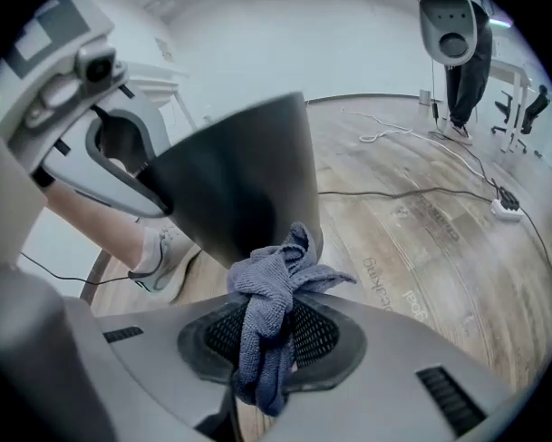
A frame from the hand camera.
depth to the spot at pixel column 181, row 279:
29.9 cm.
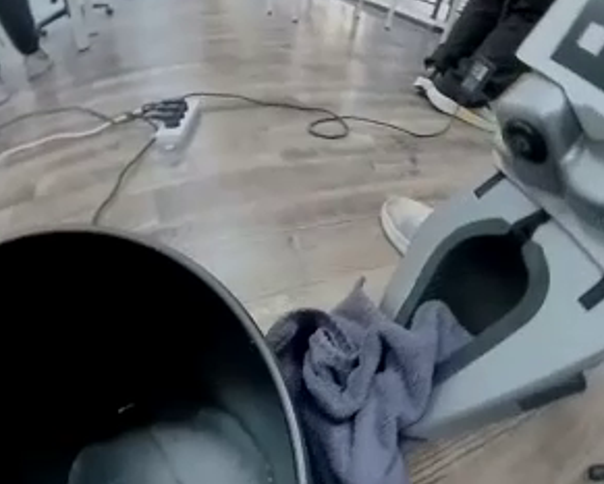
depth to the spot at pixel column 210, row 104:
85.6 cm.
